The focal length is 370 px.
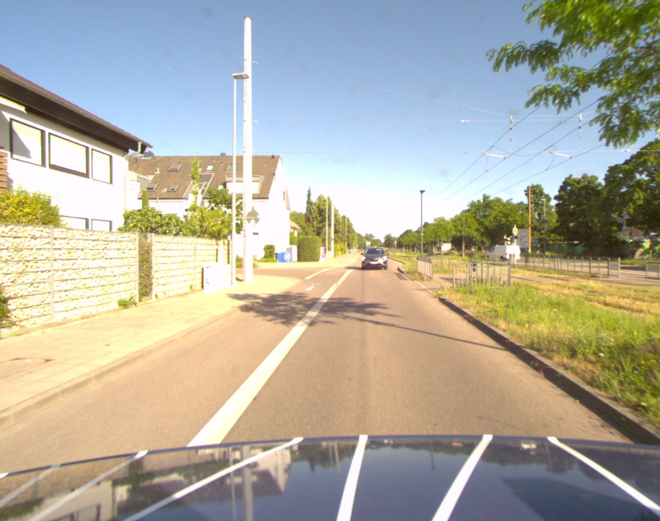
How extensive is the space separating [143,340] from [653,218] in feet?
148

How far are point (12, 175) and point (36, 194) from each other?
1.17 m

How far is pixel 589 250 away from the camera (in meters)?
47.6

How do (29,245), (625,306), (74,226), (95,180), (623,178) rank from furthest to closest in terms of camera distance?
1. (623,178)
2. (95,180)
3. (74,226)
4. (625,306)
5. (29,245)

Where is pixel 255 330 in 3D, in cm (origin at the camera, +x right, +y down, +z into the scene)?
(-150, 148, 797)

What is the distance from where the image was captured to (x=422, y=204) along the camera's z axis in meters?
19.9

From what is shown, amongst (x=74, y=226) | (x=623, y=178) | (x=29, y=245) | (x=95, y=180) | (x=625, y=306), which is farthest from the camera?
(x=623, y=178)

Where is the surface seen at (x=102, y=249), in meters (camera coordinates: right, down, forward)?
(-4.97, -0.27, 8.69)

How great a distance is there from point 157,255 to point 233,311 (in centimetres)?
281

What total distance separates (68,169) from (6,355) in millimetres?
10633

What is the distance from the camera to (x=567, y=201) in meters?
45.8

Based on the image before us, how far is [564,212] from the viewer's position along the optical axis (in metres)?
44.6

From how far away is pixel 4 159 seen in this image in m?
11.2

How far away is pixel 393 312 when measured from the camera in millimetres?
9018

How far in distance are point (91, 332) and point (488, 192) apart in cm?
5876

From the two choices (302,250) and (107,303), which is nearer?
(107,303)

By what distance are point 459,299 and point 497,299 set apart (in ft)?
3.22

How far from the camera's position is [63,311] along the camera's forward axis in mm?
7702

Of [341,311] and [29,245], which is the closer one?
[29,245]

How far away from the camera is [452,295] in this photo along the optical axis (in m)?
10.8

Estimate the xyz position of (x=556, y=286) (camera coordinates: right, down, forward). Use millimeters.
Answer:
(8476, 974, 12884)

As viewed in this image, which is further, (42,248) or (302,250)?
(302,250)

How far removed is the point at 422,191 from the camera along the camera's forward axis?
64.4ft
